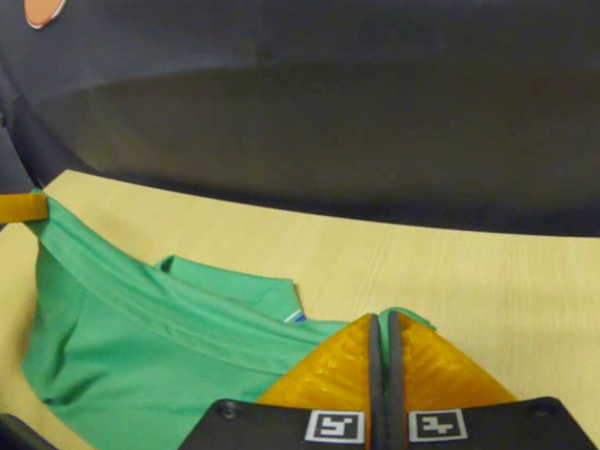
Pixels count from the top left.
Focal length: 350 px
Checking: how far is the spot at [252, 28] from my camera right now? 23.2 centimeters
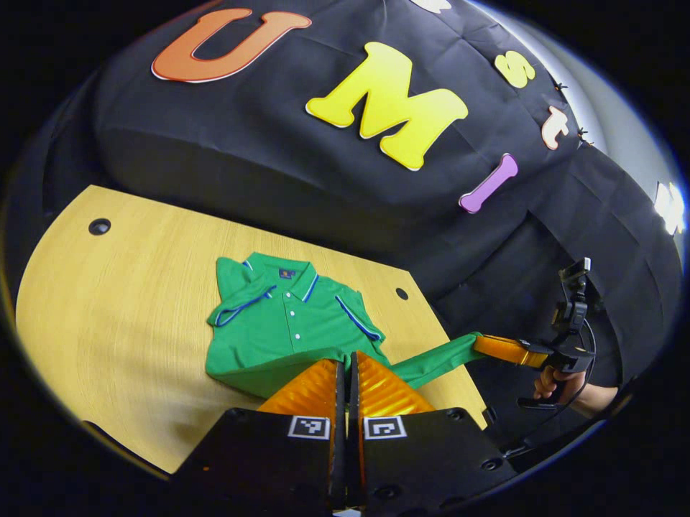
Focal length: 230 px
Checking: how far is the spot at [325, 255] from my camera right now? 62.6 centimeters
